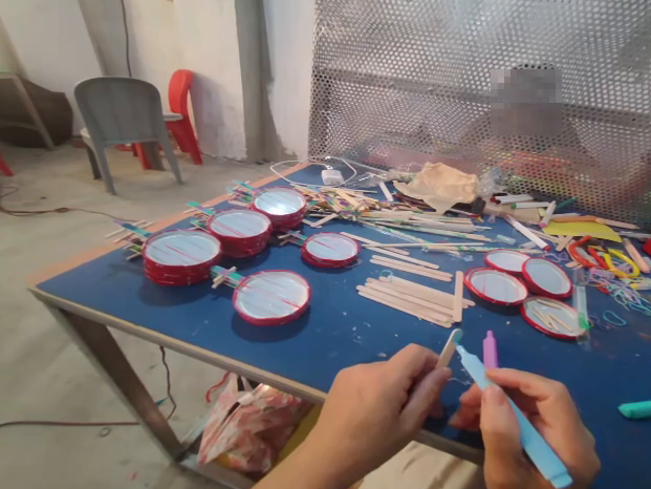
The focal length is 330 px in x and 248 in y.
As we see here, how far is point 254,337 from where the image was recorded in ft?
1.123

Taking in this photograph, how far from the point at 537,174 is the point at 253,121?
94.24 inches

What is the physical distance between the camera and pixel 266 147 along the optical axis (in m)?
2.804

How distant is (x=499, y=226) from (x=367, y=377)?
447 mm

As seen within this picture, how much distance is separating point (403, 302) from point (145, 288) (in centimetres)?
27.9

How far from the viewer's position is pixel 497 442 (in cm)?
19.3

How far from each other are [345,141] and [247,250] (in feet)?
1.544

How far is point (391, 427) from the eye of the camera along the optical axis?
0.229 metres

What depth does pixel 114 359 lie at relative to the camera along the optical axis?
0.564 meters

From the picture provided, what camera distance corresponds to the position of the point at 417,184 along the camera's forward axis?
626 millimetres

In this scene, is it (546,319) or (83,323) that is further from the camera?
(83,323)

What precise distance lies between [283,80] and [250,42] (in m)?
0.330

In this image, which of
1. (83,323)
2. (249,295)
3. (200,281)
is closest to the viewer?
(249,295)

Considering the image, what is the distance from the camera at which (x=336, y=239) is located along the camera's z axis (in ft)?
1.506

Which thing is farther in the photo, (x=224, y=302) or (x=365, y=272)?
(x=365, y=272)

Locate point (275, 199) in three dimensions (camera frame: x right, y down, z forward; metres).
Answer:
(-0.069, -0.089, 0.492)

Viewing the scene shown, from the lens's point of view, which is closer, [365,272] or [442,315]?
[442,315]

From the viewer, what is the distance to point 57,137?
301.9 cm

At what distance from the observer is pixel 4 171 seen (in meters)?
2.346

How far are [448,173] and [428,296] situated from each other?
35.6 cm

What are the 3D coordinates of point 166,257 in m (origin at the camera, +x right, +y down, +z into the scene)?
(-0.159, 0.014, 0.377)

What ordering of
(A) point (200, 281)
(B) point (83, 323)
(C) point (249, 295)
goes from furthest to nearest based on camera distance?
(B) point (83, 323)
(A) point (200, 281)
(C) point (249, 295)

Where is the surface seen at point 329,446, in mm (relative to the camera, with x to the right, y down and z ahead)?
(6, 171, 239)
